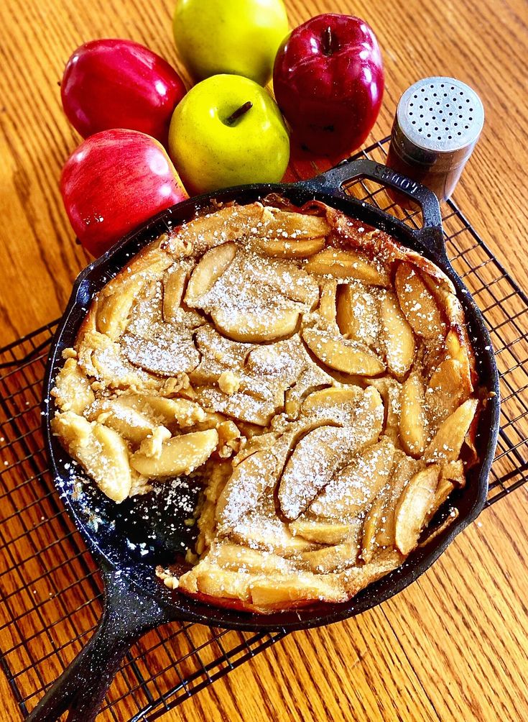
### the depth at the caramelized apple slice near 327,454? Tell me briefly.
About 58.1 cm.

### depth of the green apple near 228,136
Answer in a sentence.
I'd say 63.7 cm.

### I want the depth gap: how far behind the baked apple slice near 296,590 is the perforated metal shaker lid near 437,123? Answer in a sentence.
The perforated metal shaker lid near 437,123 is 8.3 cm farther back.

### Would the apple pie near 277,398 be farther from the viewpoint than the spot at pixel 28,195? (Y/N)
N.

